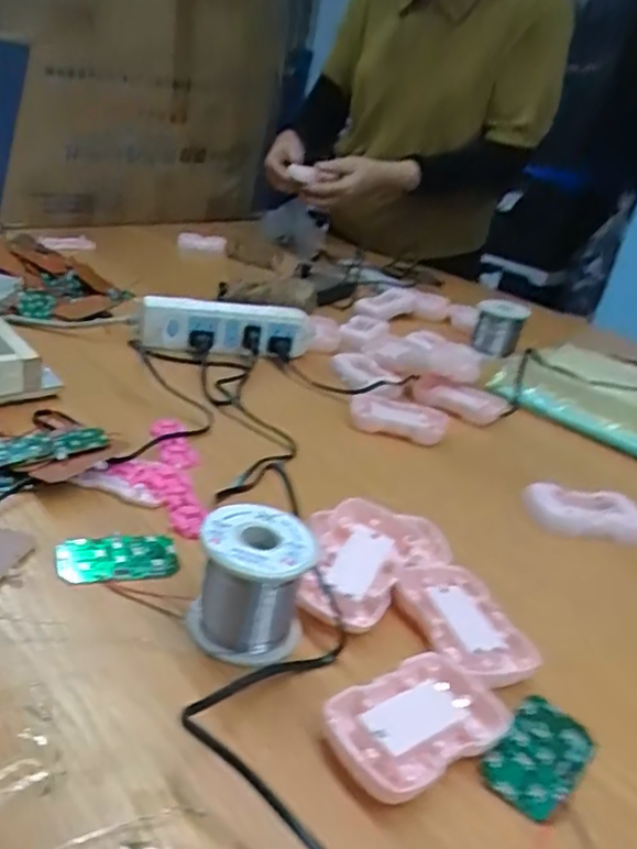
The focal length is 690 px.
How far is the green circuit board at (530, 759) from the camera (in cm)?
33.8
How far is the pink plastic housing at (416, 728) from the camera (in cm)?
33.9
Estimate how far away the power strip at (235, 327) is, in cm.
77.3
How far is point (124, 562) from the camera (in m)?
0.43
